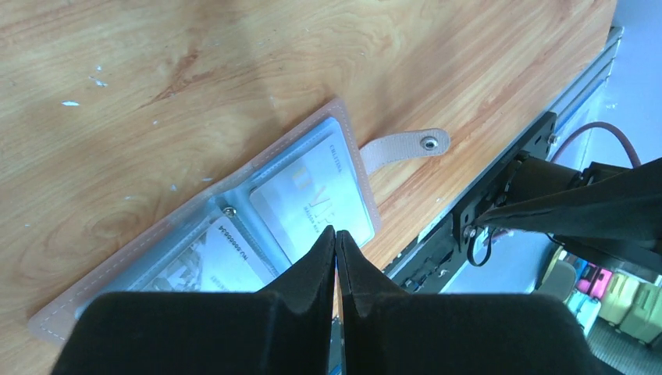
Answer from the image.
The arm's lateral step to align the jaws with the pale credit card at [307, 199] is 1.5 cm to the left.
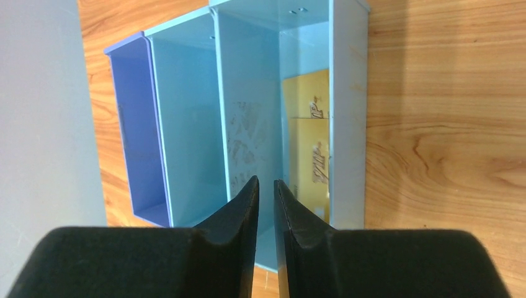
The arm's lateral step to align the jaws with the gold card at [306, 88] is 2.9 cm to the right.
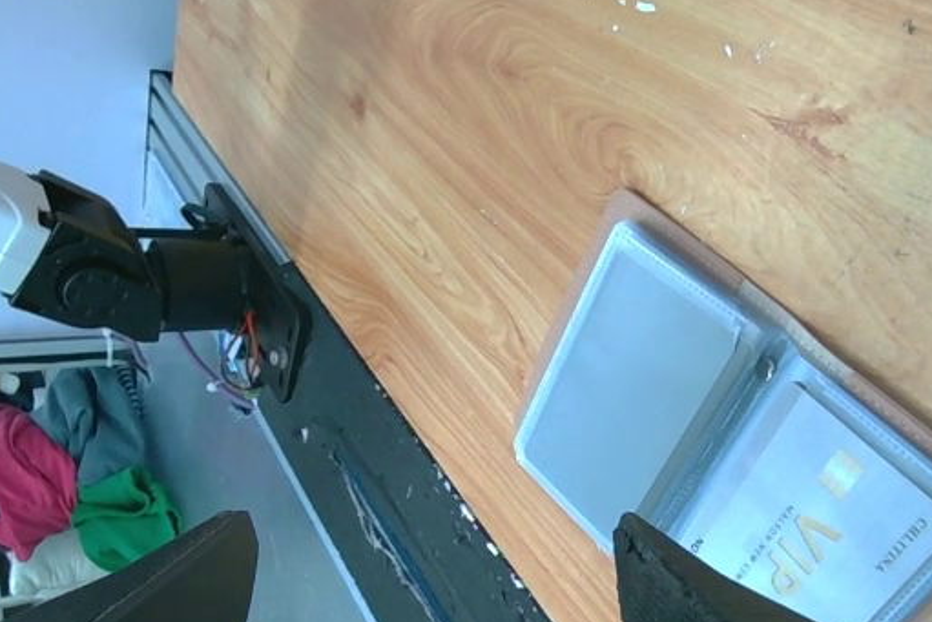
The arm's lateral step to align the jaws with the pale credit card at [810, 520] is 9.8 cm to the right.
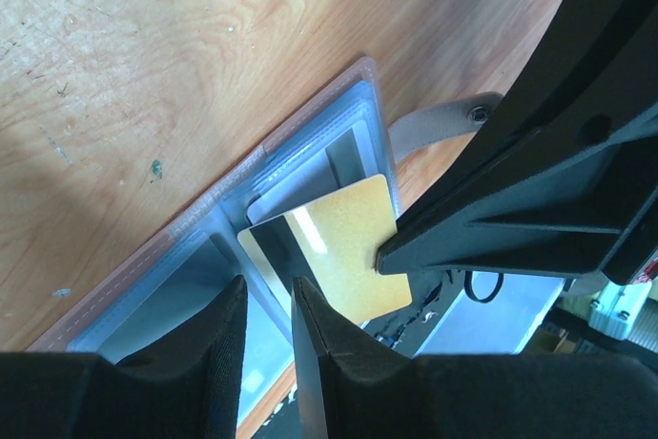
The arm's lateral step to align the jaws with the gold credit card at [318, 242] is 1.9 cm to the right.
